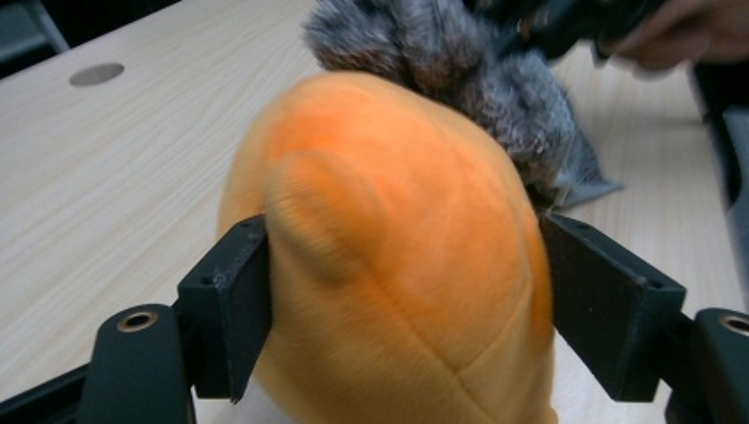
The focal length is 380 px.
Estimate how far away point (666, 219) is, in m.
0.212
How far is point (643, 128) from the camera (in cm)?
27.1
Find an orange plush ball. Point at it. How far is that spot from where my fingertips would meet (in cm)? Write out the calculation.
Where the fingertips would meet: pixel (407, 237), depth ≈ 11.4 cm
Orange plush ball: pixel (408, 340), depth ≈ 7.4 cm
Forward = object depth − fingertip depth = 7.4 − 11.4 = -4.0 cm
Right of the fingertips ≈ -0.3 cm
Down from the fingertips ≈ 1.7 cm
Distance = √(forward² + right² + down²) = √((-4.0)² + (-0.3)² + 1.7²) = 4.4 cm
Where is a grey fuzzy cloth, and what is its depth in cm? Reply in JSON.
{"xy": [417, 41], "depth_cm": 13.2}
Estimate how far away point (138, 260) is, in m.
0.210
